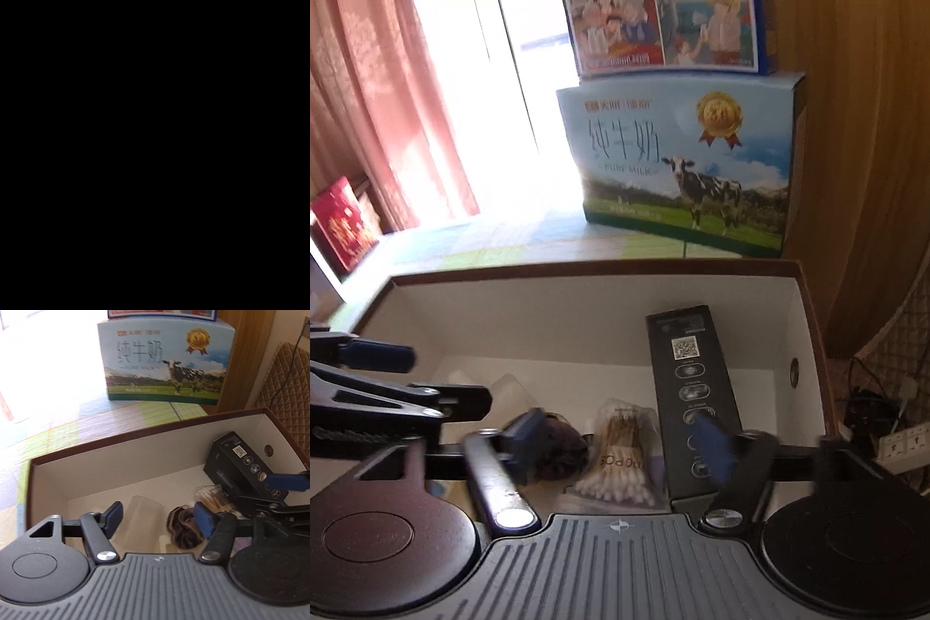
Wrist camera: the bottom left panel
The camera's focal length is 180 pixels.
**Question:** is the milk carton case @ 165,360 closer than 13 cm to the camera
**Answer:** no

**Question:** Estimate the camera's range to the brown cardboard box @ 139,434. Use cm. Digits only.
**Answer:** 19.7

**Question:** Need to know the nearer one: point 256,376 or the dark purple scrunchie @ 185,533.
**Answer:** dark purple scrunchie @ 185,533

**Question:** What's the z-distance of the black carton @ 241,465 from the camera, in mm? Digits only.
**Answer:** 212

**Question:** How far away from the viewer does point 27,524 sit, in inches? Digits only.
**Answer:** 5.2

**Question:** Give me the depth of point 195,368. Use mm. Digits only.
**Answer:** 324

